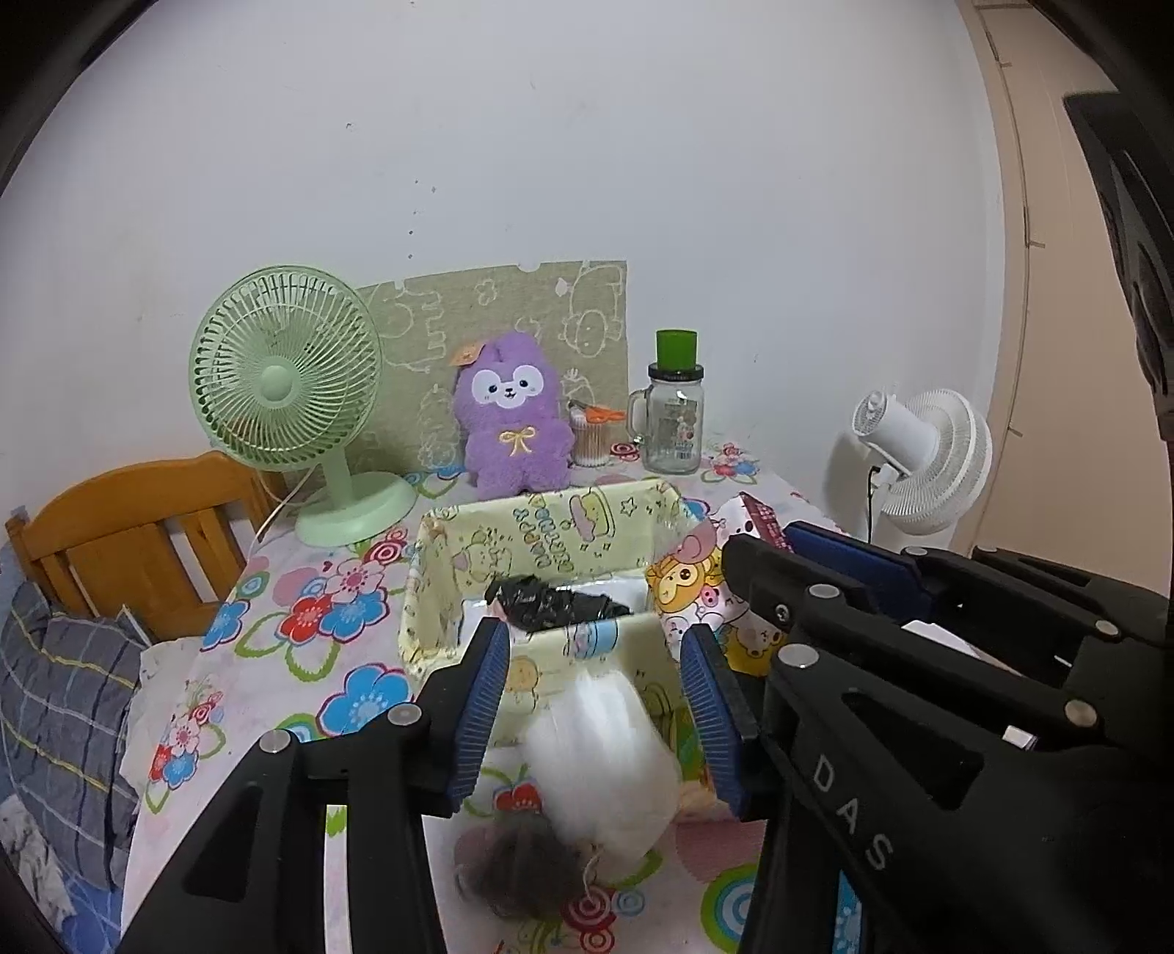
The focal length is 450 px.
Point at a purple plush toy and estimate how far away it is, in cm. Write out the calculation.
Position in the image: (507, 395)
Edge pixels: (463, 425), (558, 406)
Size in the image = sqrt((558 - 463)^2 + (425 - 406)^2) = 97 px
Actual size: about 12.3 cm
Depth = focal length * actual size / size in the image = 450 * 12.3 / 97 = 57.1 cm
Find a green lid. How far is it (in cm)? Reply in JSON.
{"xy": [674, 343], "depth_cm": 52.1}
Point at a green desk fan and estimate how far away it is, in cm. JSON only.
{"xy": [287, 356], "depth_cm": 33.3}
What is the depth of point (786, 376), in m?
0.727
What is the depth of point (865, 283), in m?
0.669
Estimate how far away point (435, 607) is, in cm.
27.9
